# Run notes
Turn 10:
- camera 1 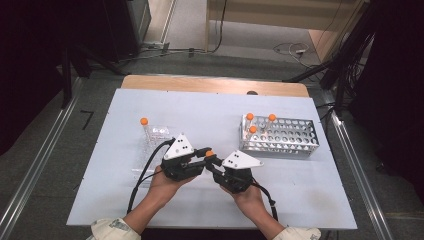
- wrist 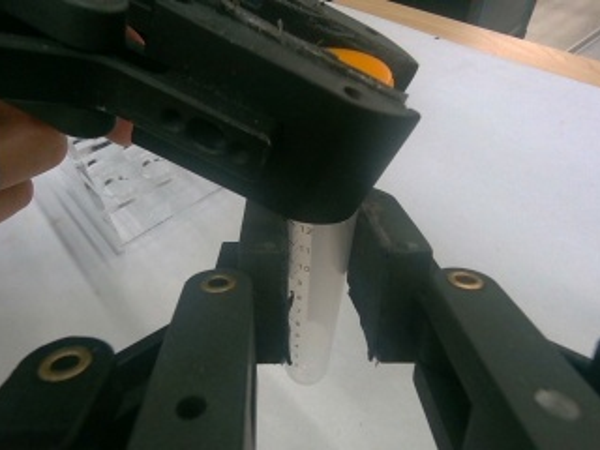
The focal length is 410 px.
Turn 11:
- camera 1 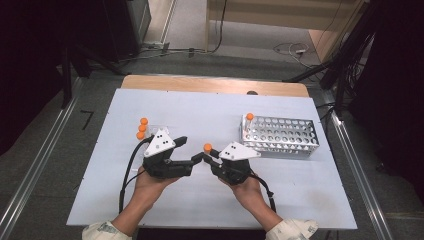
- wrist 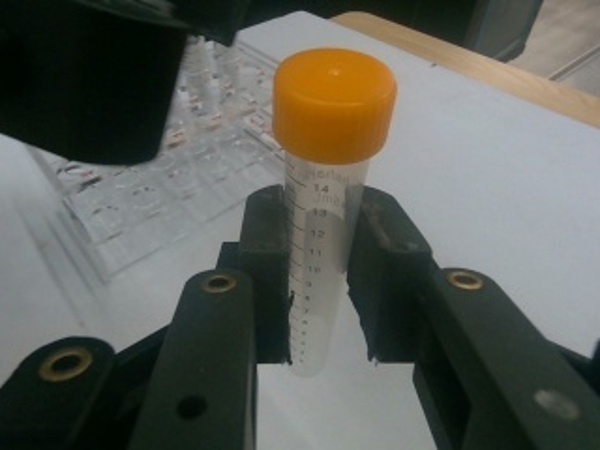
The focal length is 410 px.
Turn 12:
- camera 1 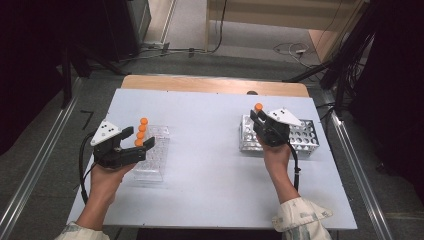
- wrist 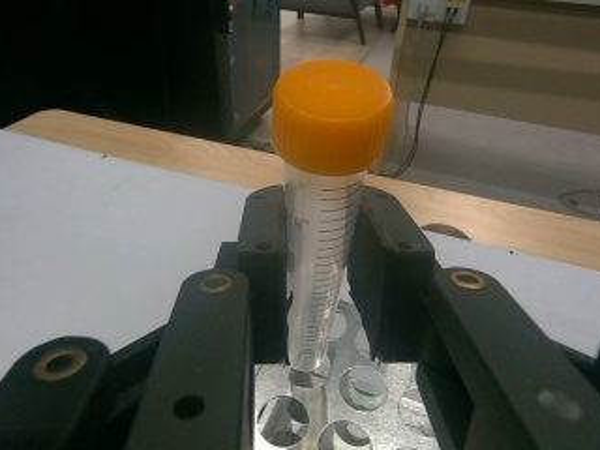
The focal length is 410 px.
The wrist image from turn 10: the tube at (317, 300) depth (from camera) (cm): 9.7
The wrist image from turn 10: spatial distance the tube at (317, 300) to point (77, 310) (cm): 16.1
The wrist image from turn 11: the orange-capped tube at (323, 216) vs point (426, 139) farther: point (426, 139)
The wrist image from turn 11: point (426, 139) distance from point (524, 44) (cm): 183.4
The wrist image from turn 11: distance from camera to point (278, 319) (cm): 7.7
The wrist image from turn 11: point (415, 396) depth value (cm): 19.0
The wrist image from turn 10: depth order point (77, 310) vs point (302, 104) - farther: point (77, 310)
